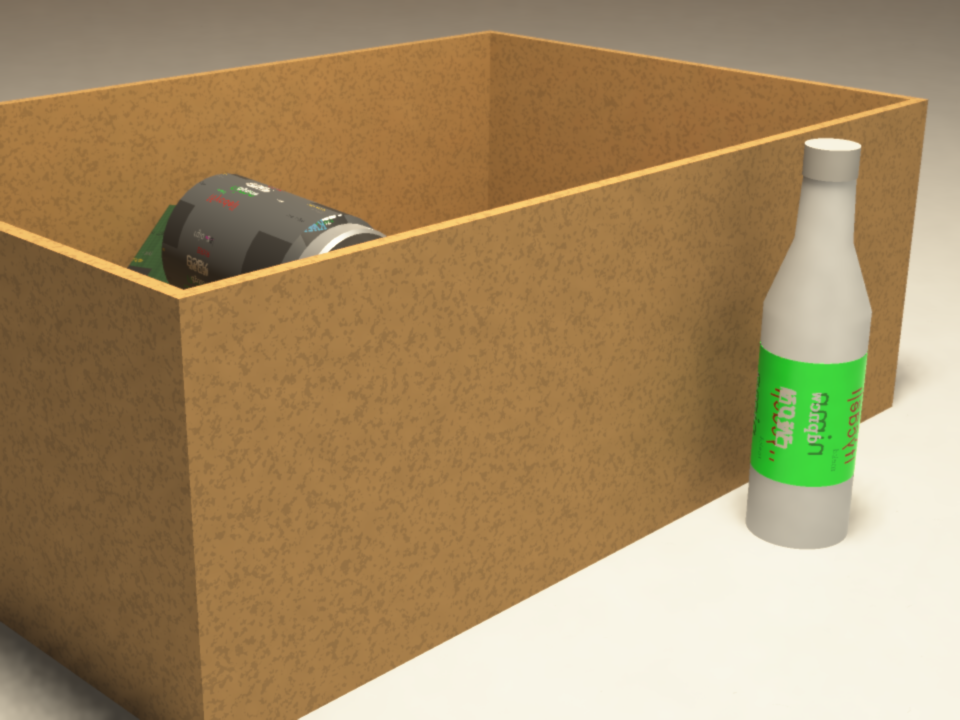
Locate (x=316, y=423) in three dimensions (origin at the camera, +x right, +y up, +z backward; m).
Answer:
(-0.072, -0.028, -0.673)

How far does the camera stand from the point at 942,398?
3.612ft

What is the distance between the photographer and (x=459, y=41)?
1.231 metres

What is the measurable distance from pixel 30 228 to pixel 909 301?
2.413 feet

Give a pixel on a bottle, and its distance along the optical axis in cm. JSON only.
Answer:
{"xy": [812, 365], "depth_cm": 84.0}

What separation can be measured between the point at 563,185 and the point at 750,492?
419mm

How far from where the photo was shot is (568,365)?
796mm

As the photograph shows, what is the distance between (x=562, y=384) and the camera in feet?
2.613

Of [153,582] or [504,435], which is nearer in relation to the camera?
[153,582]

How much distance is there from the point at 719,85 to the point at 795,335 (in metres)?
0.330

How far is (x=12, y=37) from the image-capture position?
2.576m

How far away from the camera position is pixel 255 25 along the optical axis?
8.980 ft

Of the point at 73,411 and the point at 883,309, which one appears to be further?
the point at 883,309

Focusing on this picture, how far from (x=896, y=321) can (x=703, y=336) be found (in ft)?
0.773

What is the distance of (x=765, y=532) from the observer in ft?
2.910

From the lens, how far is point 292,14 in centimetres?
287.2

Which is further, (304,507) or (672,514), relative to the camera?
(672,514)

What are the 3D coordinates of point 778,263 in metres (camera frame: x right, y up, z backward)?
(0.181, 0.059, -0.922)
